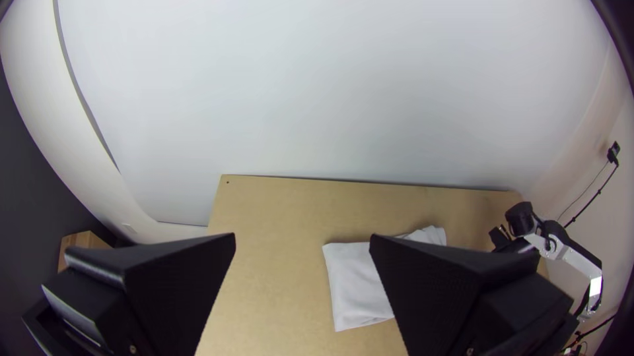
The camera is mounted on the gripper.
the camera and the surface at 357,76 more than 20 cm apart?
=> yep
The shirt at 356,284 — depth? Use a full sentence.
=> The estimated depth of the shirt at 356,284 from the camera is 44.4 cm.
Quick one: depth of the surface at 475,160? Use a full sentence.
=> Relative to the camera, the surface at 475,160 sits at a depth of 57.6 cm.
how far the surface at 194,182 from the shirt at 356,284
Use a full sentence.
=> In the real scene, the surface at 194,182 and the shirt at 356,284 are separated by 53.6 cm, point to point.
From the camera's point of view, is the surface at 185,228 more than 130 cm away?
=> nope
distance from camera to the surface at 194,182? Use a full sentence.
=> The surface at 194,182 sits 64.5 cm from the camera.
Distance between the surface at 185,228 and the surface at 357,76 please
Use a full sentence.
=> The real-world distance between the surface at 185,228 and the surface at 357,76 is approximately 89.5 cm.
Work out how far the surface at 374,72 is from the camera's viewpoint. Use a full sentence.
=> Looking through the camera, the surface at 374,72 is about 39.1 cm away.
